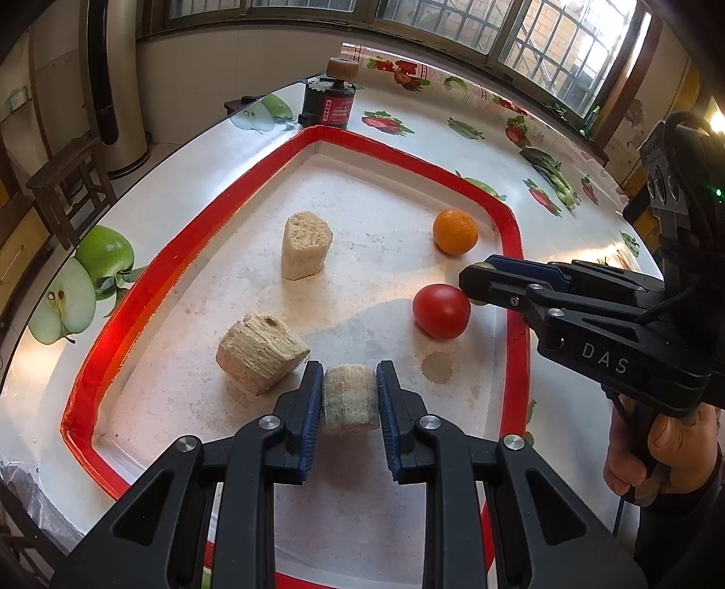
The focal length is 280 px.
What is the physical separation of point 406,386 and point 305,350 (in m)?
0.06

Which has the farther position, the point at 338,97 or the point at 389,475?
the point at 338,97

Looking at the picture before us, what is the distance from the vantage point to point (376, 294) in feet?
0.56

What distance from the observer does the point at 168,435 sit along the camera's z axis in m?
0.10

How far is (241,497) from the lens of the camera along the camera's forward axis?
0.155 feet

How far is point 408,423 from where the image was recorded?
77 mm

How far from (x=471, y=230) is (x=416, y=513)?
0.603ft

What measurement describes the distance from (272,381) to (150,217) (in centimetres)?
14.7

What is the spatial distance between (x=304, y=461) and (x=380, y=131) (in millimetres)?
364

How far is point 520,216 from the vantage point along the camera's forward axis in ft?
0.92

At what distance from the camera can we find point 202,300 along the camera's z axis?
0.14m

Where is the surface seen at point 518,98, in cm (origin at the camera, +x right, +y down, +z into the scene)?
(77.7, -90.9, 85.3)

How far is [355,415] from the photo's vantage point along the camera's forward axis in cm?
10.2

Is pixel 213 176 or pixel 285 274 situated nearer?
pixel 285 274

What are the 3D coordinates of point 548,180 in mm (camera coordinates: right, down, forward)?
(392, -229, 406)

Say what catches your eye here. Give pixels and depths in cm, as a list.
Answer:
- shiny red tomato (441, 311): 14.3 cm
- red-rimmed tray (190, 226): 13.3 cm

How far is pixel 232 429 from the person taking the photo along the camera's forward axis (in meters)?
0.11

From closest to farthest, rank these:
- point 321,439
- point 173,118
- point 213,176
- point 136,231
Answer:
1. point 321,439
2. point 136,231
3. point 213,176
4. point 173,118
